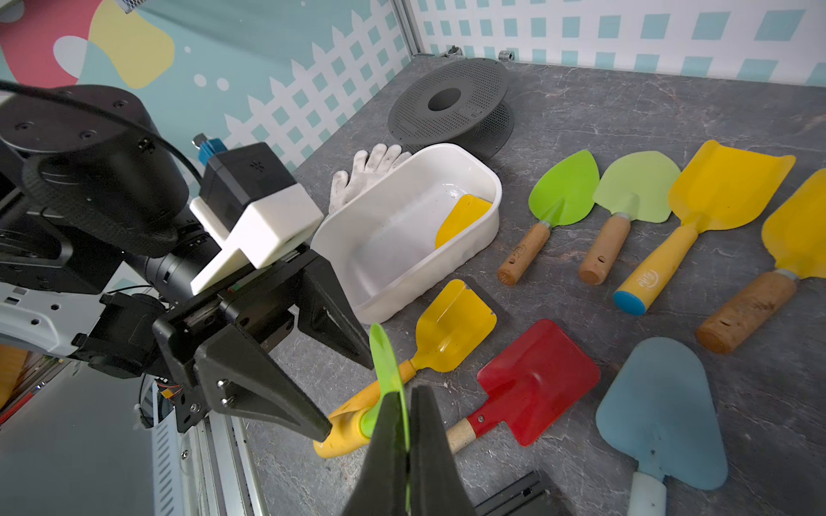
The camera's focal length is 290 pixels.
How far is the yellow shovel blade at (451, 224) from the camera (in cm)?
36.6
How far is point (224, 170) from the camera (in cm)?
12.5
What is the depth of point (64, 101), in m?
0.15
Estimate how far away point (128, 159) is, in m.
0.16
